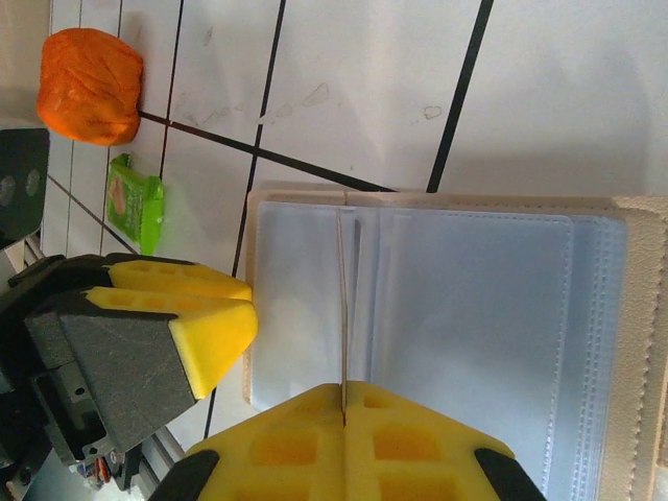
How far does the spot at column 182, row 216 lie from the point of view of this shot?
Depth: 10 in.
How far does the spot at column 99, row 334 lie from the point of view of this shot?
Depth: 6 in.
How far does the spot at column 123, row 331 lie from the point of view of this shot?
Depth: 6 in.
How far does the spot at column 286, row 216 lie from the point of view of this shot?
Depth: 7 in.
